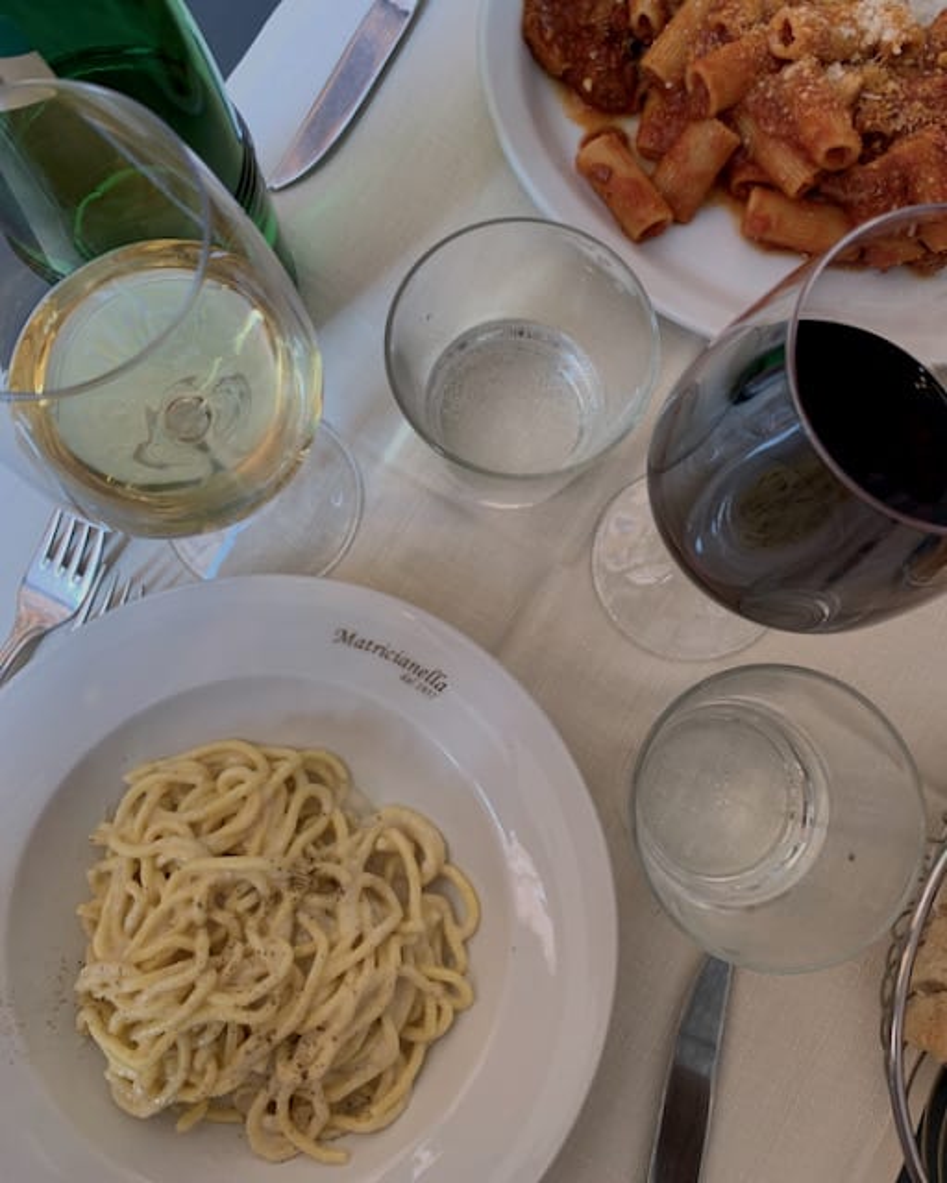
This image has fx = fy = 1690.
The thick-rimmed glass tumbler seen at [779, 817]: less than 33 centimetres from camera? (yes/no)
no
